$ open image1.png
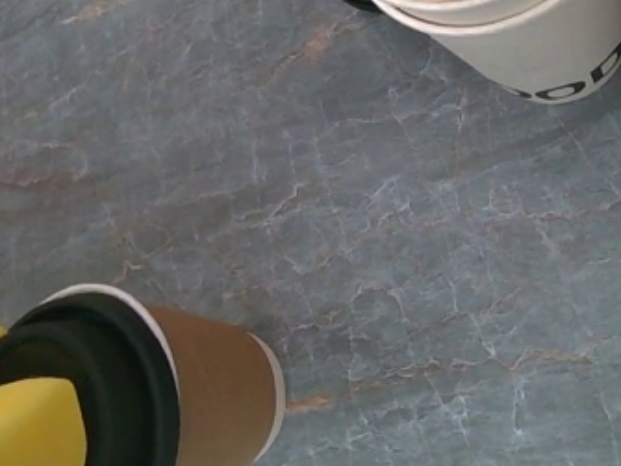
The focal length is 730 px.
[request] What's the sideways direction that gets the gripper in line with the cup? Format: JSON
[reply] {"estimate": "left"}
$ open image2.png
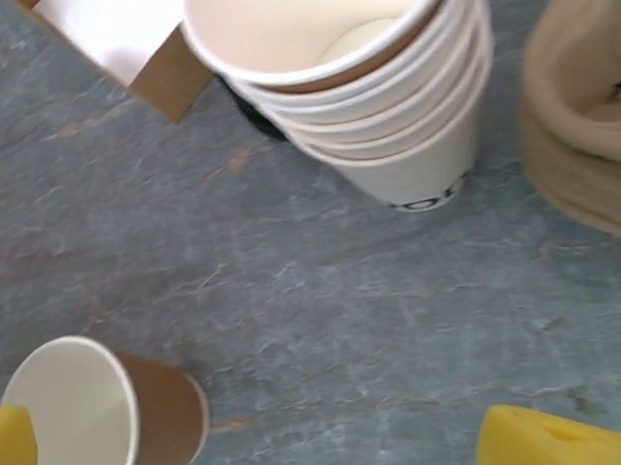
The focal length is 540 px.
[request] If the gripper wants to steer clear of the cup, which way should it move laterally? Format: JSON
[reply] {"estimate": "right"}
